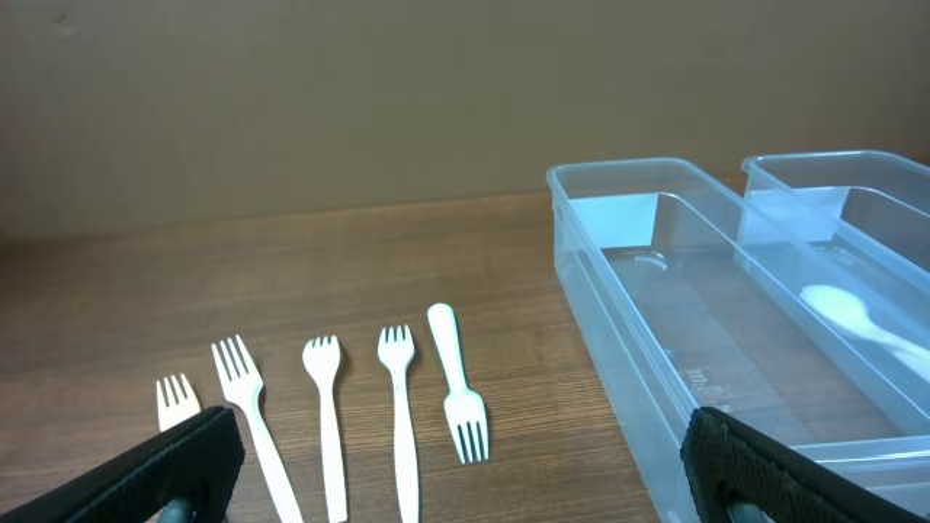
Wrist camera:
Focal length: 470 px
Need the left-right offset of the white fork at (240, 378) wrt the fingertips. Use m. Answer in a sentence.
Centering the tool tip on the white fork at (240, 378) calls for a sideways translation of 0.171 meters left.
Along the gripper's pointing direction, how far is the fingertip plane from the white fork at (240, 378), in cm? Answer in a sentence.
The gripper's remaining advance to be level with the white fork at (240, 378) is 21.0 centimeters.
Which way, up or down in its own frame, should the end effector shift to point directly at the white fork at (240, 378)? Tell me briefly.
Move down.
